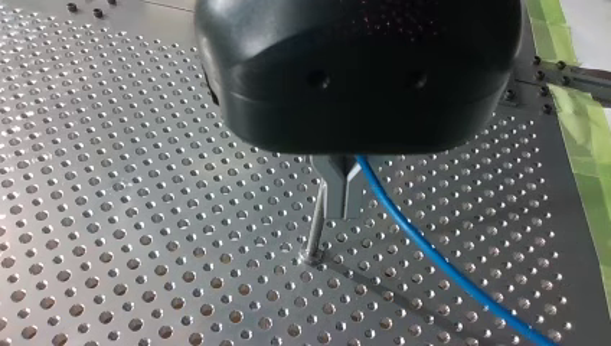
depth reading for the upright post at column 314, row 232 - 11.9 inches.
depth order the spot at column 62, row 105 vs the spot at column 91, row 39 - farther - The spot at column 91, row 39.
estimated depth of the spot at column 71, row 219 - 12.9 inches.
